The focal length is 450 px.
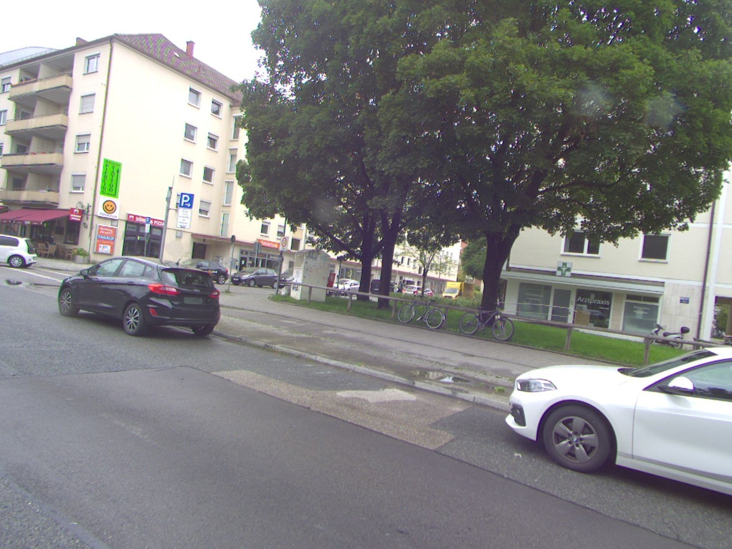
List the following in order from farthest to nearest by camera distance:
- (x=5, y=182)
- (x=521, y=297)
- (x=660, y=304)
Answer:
(x=5, y=182) > (x=521, y=297) > (x=660, y=304)

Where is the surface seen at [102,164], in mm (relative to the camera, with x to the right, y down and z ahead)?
(-17744, -7090, 31977)

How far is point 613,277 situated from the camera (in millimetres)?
24715

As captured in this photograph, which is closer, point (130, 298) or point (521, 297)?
point (130, 298)

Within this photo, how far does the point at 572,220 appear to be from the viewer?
1870 centimetres

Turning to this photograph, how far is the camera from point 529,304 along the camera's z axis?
27.0 meters

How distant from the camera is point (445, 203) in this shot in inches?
552

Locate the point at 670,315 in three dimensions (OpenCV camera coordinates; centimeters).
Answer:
(1626, 211, 2301)

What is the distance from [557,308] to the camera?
85.7ft

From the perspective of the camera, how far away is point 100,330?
355 inches

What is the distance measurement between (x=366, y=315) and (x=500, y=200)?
234 inches

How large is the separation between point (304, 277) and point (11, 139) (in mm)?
35681

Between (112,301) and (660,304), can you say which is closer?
(112,301)

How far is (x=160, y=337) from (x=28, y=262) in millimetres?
18224

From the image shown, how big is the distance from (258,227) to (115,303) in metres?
33.1

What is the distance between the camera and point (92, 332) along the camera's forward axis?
8.60 meters

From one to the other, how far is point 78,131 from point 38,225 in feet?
24.2

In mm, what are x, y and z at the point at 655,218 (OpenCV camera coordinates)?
(9334, -1725, 14000)

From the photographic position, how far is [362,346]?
1036 centimetres

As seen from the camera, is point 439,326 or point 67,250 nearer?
point 439,326

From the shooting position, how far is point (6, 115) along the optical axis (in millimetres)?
40520

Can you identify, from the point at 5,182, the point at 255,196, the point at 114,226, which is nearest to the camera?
the point at 255,196

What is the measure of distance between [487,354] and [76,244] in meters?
32.3
